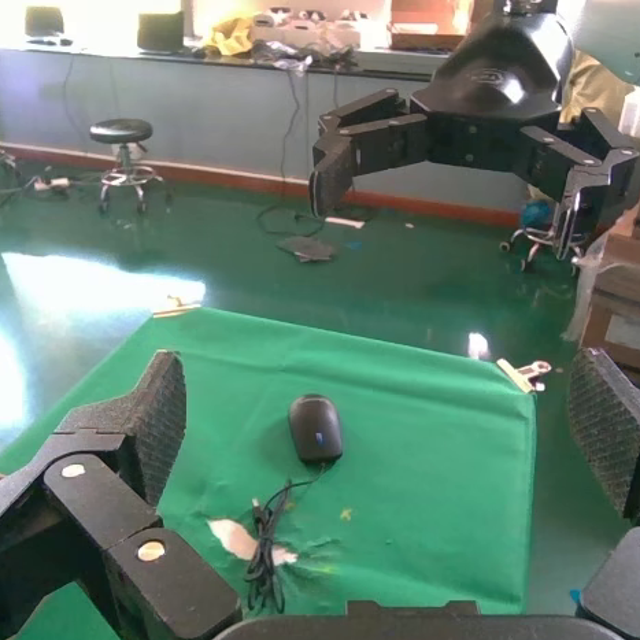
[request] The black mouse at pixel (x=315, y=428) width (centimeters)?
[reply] 6.2cm
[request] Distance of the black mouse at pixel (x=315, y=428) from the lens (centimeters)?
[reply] 71.1cm
